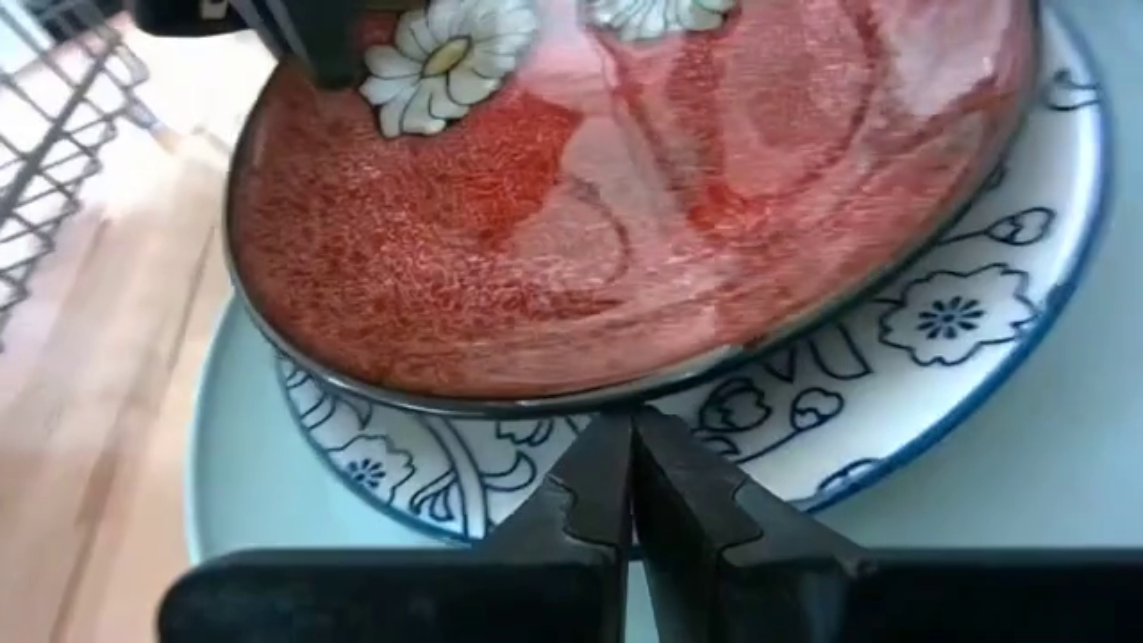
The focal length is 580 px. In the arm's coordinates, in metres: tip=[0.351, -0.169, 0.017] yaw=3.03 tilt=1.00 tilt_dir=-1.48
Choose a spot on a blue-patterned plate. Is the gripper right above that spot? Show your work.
Blue-patterned plate: pixel (929, 322)
Going straight down, the gripper lands at: (630, 428)
Error right in the image ~ 0.056 m
Error up in the image ~ 0.013 m
Image right, in the arm's axes = (cos(yaw), sin(yaw)) = (cos(3.03), sin(3.03)) = (-0.994, 0.111)
Image up, in the arm's axes = (-sin(yaw), cos(yaw)) = (-0.111, -0.994)
Move = error right * image right + error up * image up = 0.056 * (-0.994, 0.111) + 0.013 * (-0.111, -0.994) = (-0.057, -0.007) m
Goal = tip + move = (0.351, -0.169) + (-0.057, -0.007) = (0.294, -0.176) m
Length of the move = sqrt((-0.057)**2 + (-0.007)**2) = 0.057 m
Lined up (within 0.02 m)? 0.057 >= 0.02, so no
